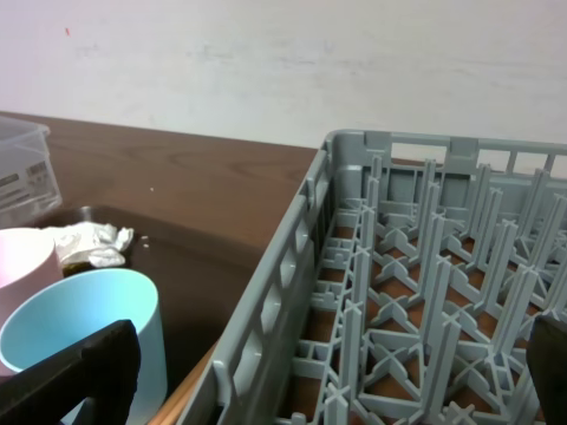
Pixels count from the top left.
(1) Which of the light-blue cup at pixel (98, 296) or the pink cup at pixel (10, 267) is nearest the gripper's fingertips?
1) the pink cup 2) the light-blue cup
Solution: 2)
